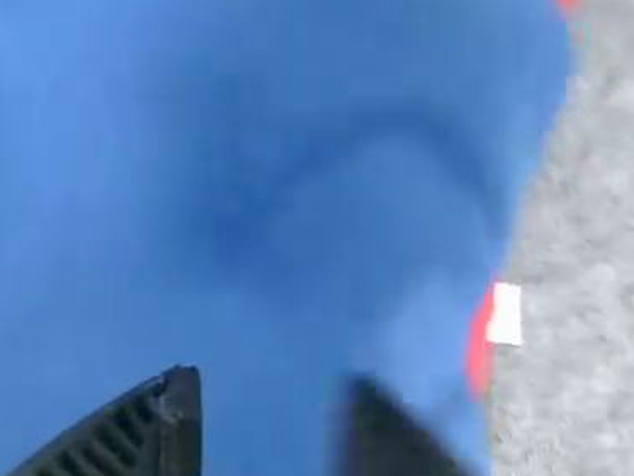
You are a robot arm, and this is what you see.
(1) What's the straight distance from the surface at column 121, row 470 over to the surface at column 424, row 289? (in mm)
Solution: 79
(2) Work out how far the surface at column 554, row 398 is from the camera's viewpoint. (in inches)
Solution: 8.6
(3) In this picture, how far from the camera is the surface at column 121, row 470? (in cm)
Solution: 10.3
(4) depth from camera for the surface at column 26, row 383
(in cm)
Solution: 15.0
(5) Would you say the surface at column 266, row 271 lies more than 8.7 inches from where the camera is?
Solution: No.
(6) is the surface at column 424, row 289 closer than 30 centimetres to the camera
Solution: Yes.
